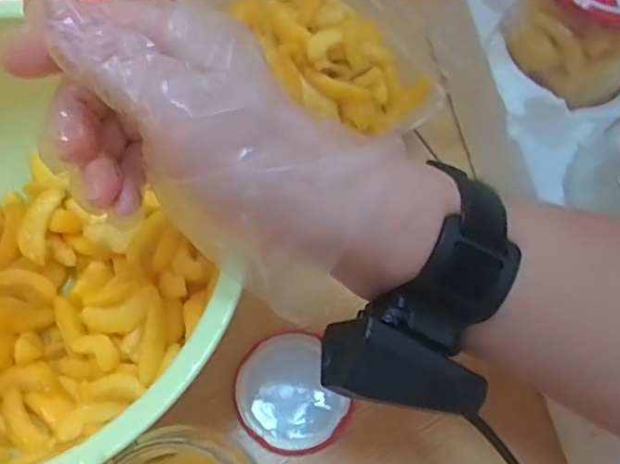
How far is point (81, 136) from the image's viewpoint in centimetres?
22.9

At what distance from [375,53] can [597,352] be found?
0.774 ft

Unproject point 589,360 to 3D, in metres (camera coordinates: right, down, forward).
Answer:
(0.128, 0.059, 0.271)

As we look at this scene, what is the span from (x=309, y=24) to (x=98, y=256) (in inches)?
8.41

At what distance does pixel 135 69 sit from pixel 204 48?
28 millimetres

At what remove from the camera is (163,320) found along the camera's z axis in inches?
12.70

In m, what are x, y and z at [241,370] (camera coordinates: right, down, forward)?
(-0.042, 0.085, 0.359)

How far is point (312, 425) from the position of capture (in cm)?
34.9

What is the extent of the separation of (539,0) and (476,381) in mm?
239

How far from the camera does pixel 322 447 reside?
1.137ft

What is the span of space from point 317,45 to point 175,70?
210 mm

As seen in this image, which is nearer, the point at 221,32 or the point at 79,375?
the point at 221,32

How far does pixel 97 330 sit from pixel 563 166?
292 mm

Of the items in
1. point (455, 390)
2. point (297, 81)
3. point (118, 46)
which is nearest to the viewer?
point (118, 46)

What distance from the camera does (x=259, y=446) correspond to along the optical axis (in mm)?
347

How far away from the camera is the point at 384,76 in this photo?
400 mm

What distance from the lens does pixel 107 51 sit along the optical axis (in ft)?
0.640

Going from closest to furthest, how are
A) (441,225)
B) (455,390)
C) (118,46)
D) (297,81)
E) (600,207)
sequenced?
(118,46), (441,225), (455,390), (600,207), (297,81)

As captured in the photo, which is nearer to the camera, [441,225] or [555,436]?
[441,225]

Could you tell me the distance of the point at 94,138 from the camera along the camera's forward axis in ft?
0.764

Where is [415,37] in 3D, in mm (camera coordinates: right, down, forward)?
(73, -136, 410)

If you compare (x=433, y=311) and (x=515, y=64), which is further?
(x=515, y=64)

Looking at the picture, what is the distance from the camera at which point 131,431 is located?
0.751ft
